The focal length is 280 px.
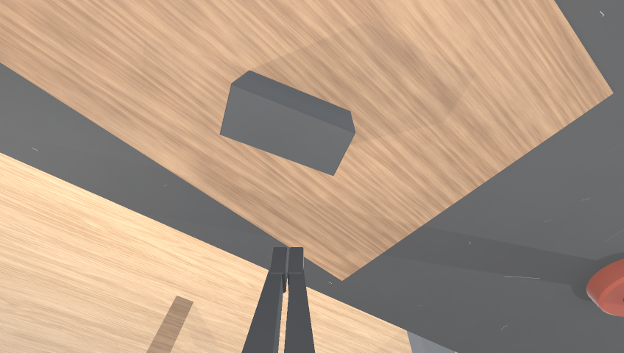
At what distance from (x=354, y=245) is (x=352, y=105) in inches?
6.71

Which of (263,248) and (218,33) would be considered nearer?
(218,33)

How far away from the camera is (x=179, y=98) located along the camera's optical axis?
0.823 feet

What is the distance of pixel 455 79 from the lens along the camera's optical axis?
0.23 m

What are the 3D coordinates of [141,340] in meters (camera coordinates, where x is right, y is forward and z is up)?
(-1.312, 2.127, -1.261)

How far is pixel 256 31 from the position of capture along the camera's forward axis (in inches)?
8.68

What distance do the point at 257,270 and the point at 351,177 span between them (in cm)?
153.3

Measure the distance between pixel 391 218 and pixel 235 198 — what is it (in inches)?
6.93

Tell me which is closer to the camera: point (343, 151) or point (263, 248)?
point (343, 151)

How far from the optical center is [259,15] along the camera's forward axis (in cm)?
21.4

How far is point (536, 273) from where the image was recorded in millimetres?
345

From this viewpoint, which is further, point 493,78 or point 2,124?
point 2,124

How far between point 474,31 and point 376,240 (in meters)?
0.23

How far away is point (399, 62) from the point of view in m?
0.23

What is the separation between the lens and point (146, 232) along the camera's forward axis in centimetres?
154.7

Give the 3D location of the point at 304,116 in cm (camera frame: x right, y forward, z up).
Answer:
(-0.6, 19.9, 4.3)

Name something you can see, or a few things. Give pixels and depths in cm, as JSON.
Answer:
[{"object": "box", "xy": [287, 123], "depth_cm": 20.2}]

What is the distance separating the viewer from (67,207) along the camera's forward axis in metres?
1.48
